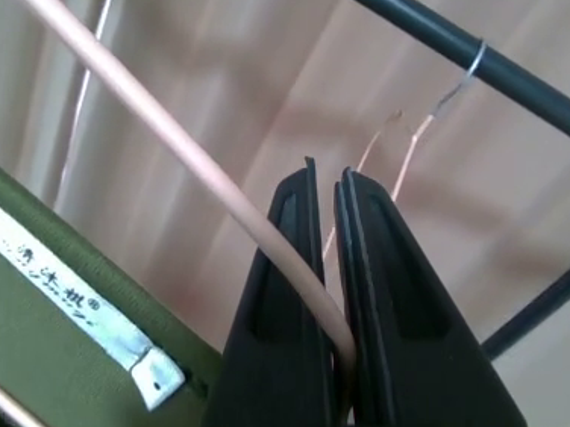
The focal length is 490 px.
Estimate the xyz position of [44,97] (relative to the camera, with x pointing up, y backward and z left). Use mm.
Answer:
(169, -720, 349)

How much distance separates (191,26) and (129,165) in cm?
25.6

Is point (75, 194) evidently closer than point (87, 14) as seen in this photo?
No

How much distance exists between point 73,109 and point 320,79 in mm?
375

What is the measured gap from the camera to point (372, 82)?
61.3cm

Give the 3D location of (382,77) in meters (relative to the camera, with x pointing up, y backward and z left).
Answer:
(0.168, -0.607, -0.122)

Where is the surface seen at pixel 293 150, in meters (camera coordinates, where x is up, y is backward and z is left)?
(0.088, -0.691, -0.013)

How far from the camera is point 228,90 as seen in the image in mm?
660

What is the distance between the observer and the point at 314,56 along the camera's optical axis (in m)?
0.598

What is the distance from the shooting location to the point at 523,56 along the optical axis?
556mm

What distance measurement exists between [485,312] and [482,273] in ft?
0.290

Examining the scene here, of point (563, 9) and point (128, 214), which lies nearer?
point (563, 9)

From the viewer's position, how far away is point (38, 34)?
66.2cm

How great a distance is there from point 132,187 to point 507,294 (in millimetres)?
616

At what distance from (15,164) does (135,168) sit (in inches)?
8.32

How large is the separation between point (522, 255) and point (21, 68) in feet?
2.492

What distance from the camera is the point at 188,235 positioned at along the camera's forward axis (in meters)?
0.833

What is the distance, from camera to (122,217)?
0.844 metres

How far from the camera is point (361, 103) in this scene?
2.075 ft

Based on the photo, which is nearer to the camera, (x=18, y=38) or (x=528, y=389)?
(x=18, y=38)

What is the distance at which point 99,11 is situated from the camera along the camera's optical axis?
633 millimetres
